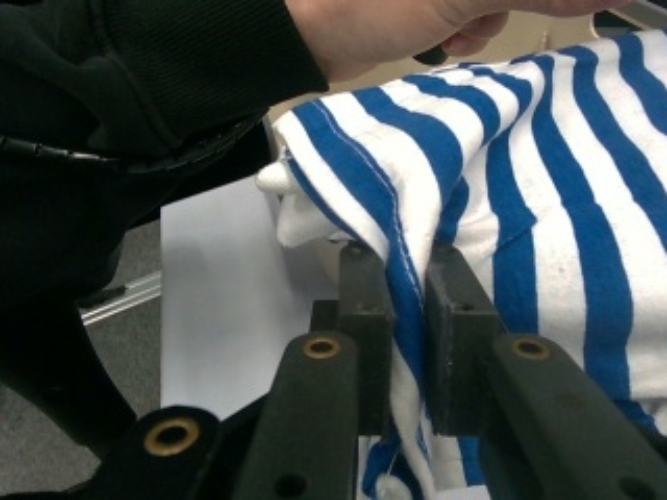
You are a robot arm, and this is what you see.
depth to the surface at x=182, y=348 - 315 mm
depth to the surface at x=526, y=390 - 59 mm
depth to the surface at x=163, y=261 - 377 mm
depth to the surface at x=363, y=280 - 88 mm
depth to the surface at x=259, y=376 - 285 mm
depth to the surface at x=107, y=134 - 198 mm
